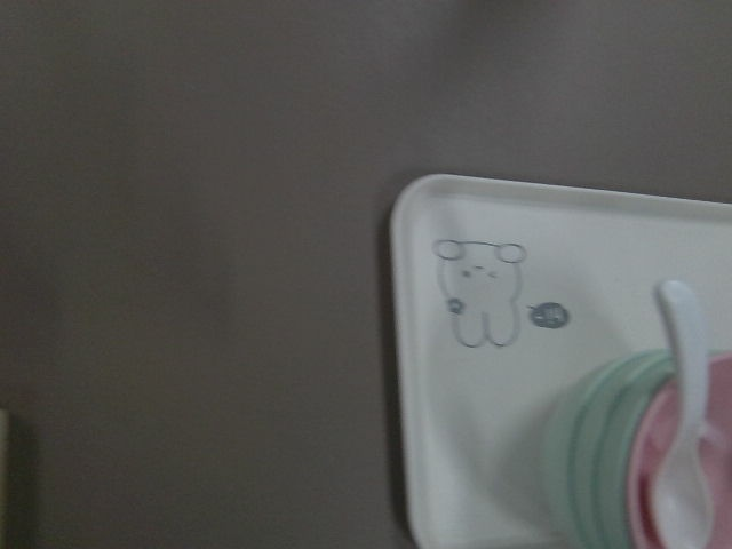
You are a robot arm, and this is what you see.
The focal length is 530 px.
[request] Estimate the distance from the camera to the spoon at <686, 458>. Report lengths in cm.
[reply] 23.0
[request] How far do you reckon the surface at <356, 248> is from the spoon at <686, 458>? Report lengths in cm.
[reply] 18.7
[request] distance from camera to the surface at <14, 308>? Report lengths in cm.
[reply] 25.1
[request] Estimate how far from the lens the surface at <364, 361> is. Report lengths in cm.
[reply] 29.2
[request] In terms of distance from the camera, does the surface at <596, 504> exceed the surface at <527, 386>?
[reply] no
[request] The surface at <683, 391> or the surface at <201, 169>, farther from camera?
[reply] surface at <201, 169>
